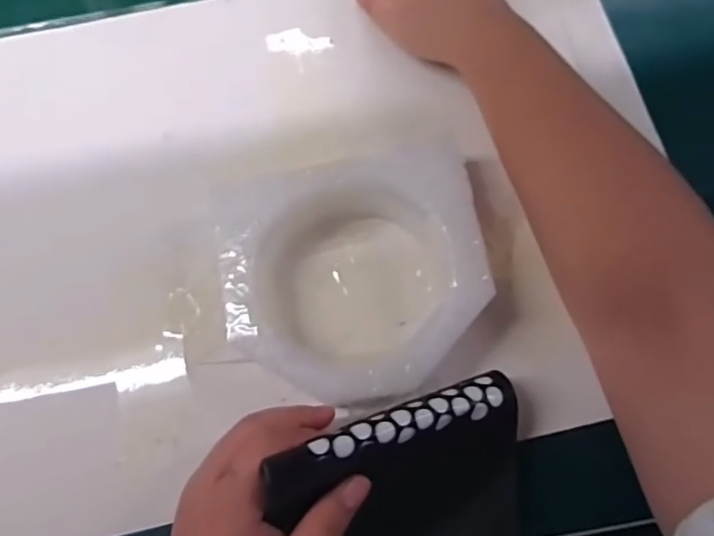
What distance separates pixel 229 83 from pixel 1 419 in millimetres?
256

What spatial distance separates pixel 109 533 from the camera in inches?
12.12

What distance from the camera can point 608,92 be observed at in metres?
0.388

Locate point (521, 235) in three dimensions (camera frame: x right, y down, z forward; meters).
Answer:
(0.101, -0.020, 0.353)

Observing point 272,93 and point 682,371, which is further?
point 272,93

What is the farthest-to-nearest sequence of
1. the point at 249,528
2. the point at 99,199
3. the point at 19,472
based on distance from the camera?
the point at 99,199 > the point at 19,472 > the point at 249,528

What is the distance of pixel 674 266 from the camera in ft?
0.919

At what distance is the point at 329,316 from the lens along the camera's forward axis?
346mm

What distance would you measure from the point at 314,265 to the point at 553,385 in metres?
0.155

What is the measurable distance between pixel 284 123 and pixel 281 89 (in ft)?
0.087

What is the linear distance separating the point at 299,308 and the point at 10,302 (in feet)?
0.613

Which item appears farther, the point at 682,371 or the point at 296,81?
the point at 296,81

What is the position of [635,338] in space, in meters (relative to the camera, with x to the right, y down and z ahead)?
(0.136, 0.034, 0.282)

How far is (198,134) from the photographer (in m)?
0.390

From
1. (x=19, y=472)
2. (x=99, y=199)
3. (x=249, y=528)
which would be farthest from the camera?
(x=99, y=199)

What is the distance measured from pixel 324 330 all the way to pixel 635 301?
168 millimetres

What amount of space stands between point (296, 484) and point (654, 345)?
18.0 cm

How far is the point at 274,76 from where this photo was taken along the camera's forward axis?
40.2 cm

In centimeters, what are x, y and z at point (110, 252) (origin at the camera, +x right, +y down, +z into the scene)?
(-16.1, -1.0, 37.5)

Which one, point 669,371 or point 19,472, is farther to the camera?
point 19,472

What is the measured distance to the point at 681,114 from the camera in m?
0.379

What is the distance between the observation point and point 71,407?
33.2cm

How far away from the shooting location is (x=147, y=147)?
38.7 centimetres
